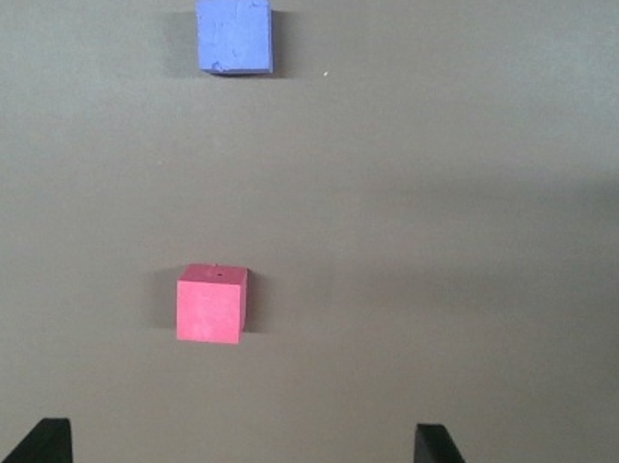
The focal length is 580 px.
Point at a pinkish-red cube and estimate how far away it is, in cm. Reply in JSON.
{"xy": [212, 303], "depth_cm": 54.5}
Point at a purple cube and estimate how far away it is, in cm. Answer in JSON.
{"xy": [234, 35], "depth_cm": 49.5}
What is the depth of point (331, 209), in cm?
58.0
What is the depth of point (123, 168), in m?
0.58
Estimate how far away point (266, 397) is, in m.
0.62
